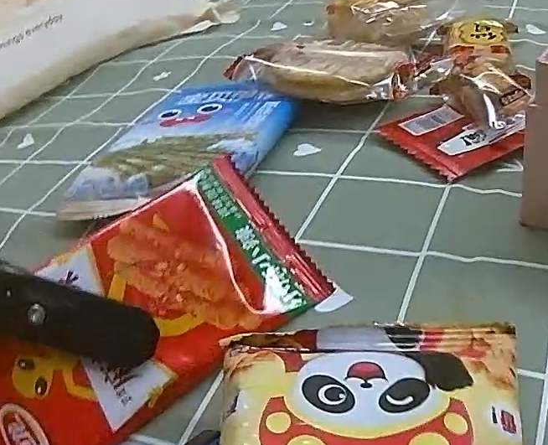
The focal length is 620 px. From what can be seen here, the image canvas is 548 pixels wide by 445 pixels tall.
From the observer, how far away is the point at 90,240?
0.619 feet

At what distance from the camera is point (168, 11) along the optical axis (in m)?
0.505

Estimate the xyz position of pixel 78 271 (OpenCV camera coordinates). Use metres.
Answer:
(-0.060, 0.013, 0.184)

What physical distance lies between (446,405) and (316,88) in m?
0.221

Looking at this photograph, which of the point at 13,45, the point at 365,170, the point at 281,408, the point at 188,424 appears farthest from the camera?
the point at 13,45

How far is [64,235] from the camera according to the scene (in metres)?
0.277

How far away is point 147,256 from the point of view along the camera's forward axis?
19.4 cm

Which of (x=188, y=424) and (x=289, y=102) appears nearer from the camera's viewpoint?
(x=188, y=424)

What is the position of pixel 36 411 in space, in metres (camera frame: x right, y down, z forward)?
(-0.070, 0.051, 0.164)

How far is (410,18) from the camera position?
356 mm

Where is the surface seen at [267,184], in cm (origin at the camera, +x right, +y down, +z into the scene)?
(-0.3, -1.7, 27.6)

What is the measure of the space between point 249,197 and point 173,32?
0.343 metres

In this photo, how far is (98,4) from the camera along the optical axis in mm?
467

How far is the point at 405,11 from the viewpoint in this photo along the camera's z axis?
36.1 centimetres

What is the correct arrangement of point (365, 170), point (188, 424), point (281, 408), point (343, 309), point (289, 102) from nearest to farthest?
point (281, 408) → point (188, 424) → point (343, 309) → point (365, 170) → point (289, 102)

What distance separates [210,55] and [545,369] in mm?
346

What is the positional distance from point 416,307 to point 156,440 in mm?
92

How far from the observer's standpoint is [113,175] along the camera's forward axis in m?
0.273

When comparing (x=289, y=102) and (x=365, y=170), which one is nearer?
(x=365, y=170)

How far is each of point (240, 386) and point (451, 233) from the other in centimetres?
12.1

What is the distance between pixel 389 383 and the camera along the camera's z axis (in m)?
0.127

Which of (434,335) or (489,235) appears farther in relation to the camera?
(489,235)

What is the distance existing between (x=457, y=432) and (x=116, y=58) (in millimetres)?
444
